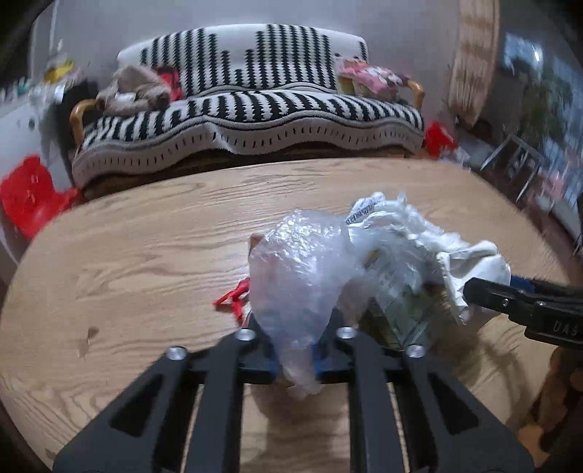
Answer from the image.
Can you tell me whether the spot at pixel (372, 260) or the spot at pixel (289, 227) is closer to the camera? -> spot at pixel (289, 227)
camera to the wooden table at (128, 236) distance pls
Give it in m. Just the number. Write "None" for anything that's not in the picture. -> 0.245
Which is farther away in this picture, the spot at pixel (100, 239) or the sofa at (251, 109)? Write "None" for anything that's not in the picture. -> sofa at (251, 109)
